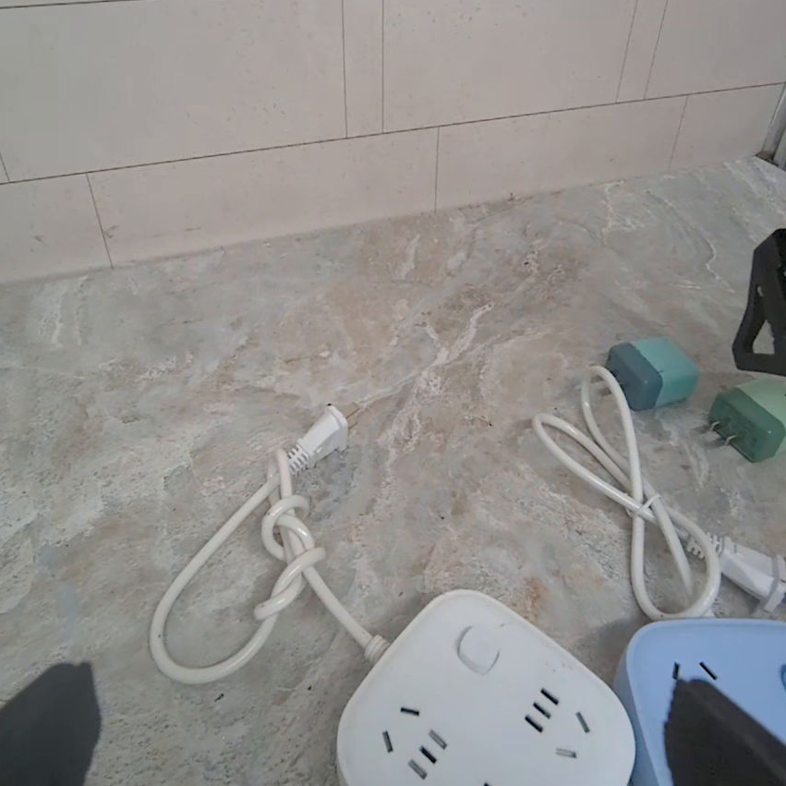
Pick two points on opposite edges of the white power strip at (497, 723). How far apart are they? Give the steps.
Physical size ≈ 11.3 cm
Edges: (339, 725), (629, 722)
Apparent size = sqrt((629 - 339)^2 + (725 - 722)^2) = 290 px
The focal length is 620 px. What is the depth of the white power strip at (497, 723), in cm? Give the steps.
Depth = focal length * physical size / apparent size = 620 * 11.3 / 290 = 24.2 cm
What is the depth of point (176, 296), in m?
0.518
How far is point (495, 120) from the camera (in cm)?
64.6
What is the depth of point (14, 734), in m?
0.073
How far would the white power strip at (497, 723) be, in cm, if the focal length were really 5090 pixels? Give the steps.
Depth = focal length * physical size / apparent size = 5090 * 11.3 / 290 = 198.3 cm
